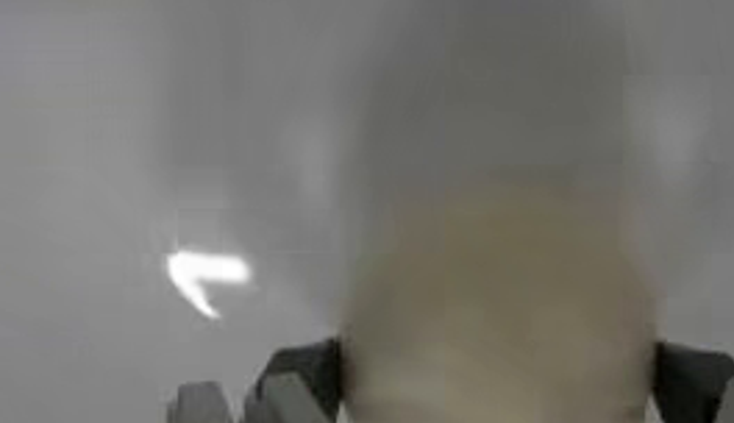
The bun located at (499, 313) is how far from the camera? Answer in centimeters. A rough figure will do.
Approximately 22 centimetres.
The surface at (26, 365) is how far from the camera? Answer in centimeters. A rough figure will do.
Approximately 24 centimetres.
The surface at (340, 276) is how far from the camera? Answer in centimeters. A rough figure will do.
Approximately 25 centimetres.
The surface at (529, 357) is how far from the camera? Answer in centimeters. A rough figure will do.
Approximately 22 centimetres.
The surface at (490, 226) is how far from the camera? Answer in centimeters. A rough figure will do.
Approximately 23 centimetres.
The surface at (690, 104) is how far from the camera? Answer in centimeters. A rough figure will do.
Approximately 24 centimetres.
